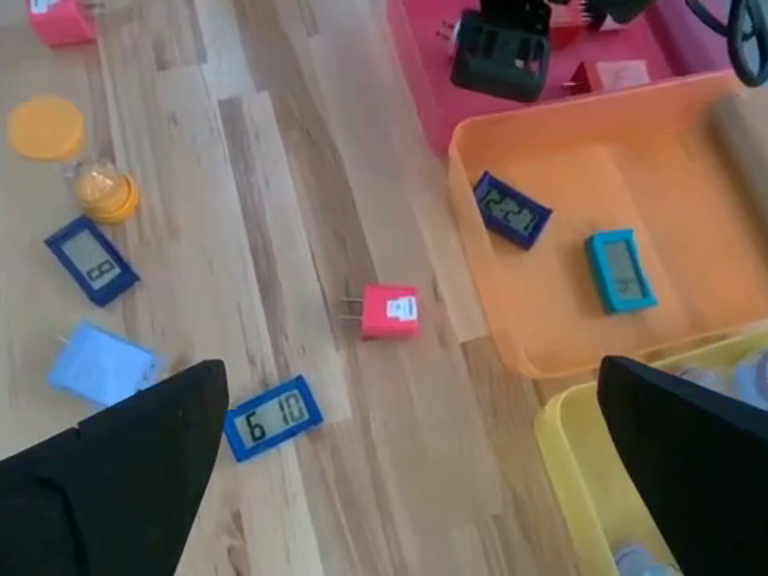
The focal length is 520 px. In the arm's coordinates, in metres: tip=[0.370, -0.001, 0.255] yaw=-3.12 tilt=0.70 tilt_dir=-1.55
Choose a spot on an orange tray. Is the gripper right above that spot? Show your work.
Orange tray: pixel (615, 157)
Spot straight below the gripper: (387, 441)
Gap right in the image ~ 0.193 m
Gap up in the image ~ 0.230 m
Image right, in the arm's axes = (cos(yaw), sin(yaw)) = (cos(-3.12), sin(-3.12)) = (-1.000, -0.022)
Image up, in the arm's axes = (-sin(yaw), cos(yaw)) = (0.022, -1.000)
Move = gap right * image right + gap up * image up = 0.193 * (-1.000, -0.022) + 0.230 * (0.022, -1.000) = (-0.188, -0.234) m
Goal = tip + move = (0.370, -0.001) + (-0.188, -0.234) = (0.182, -0.235) m
Distance to move = sqrt((-0.188)**2 + (-0.234)**2) = 0.300 m
Lined up (within 0.02 m)? 0.300 >= 0.02, so no
